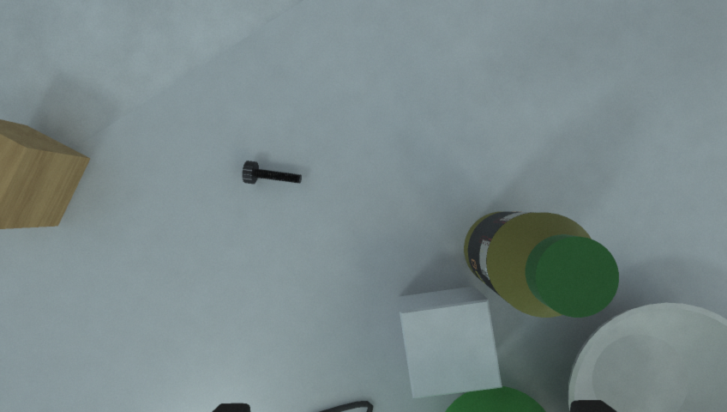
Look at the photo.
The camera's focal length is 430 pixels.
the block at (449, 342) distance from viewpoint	23.3 cm
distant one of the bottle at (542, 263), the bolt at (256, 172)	the bolt
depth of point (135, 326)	28.8 cm
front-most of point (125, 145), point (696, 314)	point (696, 314)
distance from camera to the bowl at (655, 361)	26.1 cm
